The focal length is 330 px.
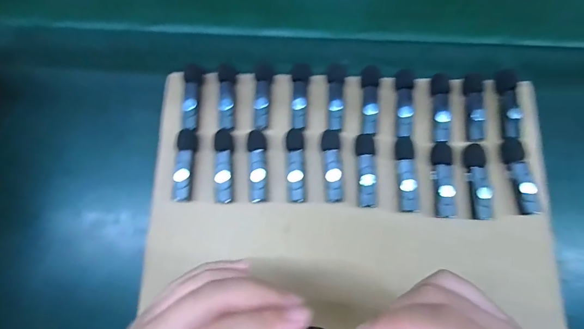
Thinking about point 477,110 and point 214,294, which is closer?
point 214,294

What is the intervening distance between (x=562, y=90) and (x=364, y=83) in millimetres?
214

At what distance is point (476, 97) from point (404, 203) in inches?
4.77

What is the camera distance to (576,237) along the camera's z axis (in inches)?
11.95

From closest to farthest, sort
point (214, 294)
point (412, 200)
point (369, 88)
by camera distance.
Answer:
point (214, 294)
point (412, 200)
point (369, 88)

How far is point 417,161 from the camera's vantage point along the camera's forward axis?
11.49 inches

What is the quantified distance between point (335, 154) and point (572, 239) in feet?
0.764

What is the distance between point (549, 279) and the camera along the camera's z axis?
273mm

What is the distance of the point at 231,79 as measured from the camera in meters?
0.315

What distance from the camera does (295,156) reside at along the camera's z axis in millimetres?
293

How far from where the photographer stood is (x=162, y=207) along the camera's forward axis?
292 millimetres

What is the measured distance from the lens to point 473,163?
0.288 m

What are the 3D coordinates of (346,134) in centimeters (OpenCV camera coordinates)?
(5.0, -2.8, 30.5)

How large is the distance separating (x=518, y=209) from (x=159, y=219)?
0.310 m

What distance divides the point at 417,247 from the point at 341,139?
11.2 cm

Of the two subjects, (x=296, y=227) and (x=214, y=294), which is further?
(x=296, y=227)

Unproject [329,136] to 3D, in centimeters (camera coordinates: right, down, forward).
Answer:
(3.4, -2.5, 29.8)

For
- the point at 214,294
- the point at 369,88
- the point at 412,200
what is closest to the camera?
the point at 214,294

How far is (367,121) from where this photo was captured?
0.987 feet

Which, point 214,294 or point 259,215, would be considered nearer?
point 214,294

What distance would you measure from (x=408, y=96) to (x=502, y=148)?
9.5 cm

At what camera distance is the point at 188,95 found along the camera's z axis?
30.6cm

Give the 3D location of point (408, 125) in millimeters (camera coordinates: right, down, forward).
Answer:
(105, -36, 299)
